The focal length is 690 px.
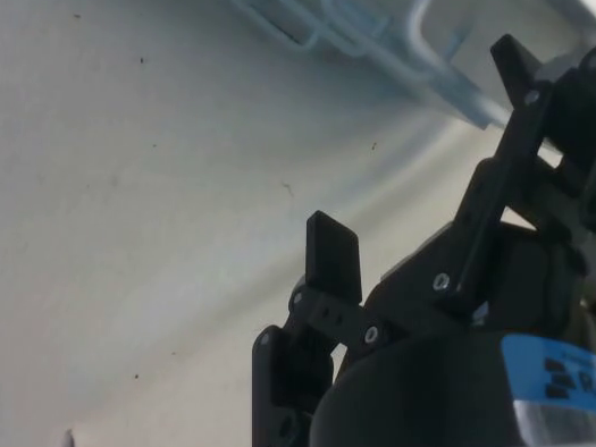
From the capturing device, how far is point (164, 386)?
57.4cm

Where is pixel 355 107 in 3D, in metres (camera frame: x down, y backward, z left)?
(-0.090, -0.535, -0.045)

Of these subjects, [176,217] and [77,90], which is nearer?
[77,90]

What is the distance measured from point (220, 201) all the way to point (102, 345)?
0.146m

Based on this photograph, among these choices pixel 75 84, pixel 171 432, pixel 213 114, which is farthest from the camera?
pixel 171 432

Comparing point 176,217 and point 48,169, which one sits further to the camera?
point 176,217

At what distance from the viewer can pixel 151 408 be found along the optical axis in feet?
1.899

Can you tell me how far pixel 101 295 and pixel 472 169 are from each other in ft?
1.051

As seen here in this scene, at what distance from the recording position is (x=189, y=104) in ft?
1.629

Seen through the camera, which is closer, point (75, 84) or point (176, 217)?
point (75, 84)

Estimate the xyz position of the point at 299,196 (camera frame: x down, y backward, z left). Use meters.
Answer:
(-0.021, -0.549, -0.001)

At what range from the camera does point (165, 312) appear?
550 millimetres

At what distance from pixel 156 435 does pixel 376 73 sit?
0.351m

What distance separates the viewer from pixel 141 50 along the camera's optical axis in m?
0.474

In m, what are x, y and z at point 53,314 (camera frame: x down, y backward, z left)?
(0.068, -0.524, 0.181)

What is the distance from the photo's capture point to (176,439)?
59.7 centimetres

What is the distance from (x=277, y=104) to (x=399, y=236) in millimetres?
161

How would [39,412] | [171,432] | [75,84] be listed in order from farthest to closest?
[171,432] → [39,412] → [75,84]

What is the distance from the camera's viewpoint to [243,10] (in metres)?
0.484

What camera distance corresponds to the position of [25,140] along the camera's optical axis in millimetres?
473

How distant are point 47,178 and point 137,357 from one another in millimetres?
162

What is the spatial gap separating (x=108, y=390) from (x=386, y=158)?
0.292 metres

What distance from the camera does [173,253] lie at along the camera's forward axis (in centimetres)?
53.4
